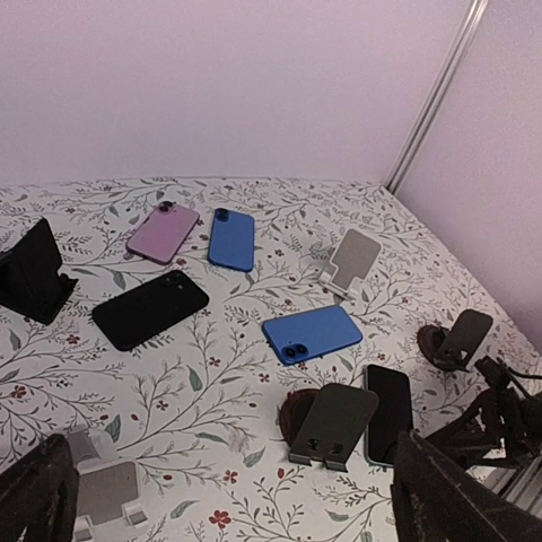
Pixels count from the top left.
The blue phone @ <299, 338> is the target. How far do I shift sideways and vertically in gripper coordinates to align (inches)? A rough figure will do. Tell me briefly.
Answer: It's 3 inches to the right and 8 inches down.
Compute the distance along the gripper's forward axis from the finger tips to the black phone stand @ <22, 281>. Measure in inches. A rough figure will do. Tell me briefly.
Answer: 10 inches more.
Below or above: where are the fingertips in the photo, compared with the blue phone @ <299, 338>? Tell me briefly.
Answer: In the photo, the fingertips are below the blue phone @ <299, 338>.
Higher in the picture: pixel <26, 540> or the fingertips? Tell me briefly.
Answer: In the picture, the fingertips appear higher than pixel <26, 540>.
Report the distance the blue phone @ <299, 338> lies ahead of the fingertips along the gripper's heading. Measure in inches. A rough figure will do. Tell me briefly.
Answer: About 14 inches.
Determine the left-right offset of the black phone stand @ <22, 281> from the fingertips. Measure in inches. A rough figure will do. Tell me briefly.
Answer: Should be 9 inches to the left.
